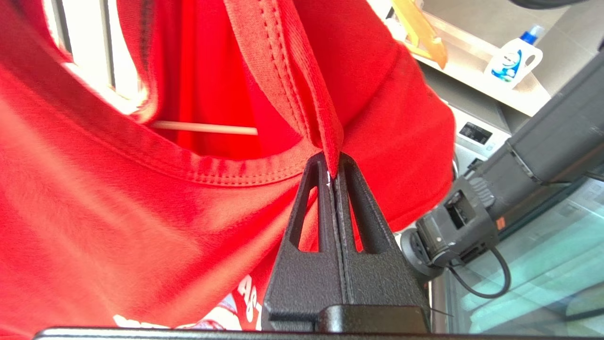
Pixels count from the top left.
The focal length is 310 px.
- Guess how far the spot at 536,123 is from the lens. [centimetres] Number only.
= 31.6
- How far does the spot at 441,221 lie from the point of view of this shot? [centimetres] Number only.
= 43.1
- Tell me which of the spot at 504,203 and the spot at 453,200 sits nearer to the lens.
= spot at 504,203
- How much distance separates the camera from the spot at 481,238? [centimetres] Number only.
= 40.1
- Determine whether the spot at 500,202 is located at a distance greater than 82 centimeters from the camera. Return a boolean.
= False
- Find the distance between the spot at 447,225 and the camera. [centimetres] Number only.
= 42.4
